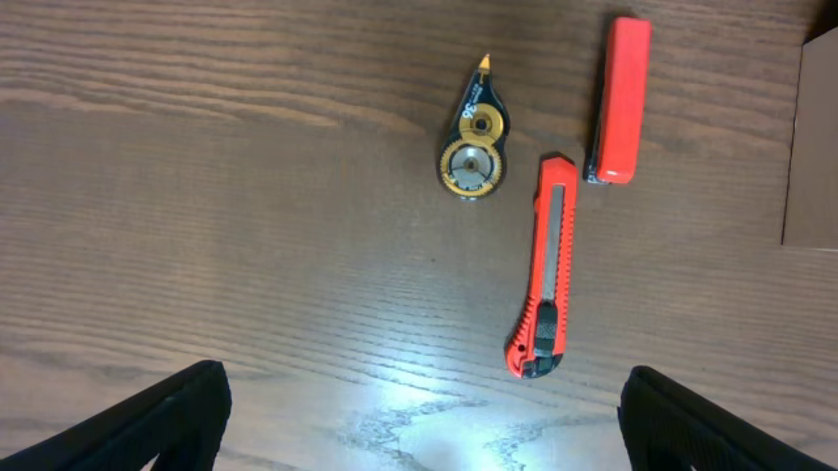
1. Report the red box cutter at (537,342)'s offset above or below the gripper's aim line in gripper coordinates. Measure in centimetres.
The gripper should go 11.5 cm down.
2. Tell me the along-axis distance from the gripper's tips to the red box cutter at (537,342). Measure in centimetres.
I'd say 15.2 cm.
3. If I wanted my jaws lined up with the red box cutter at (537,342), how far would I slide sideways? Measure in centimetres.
Should be 7.7 cm to the right.
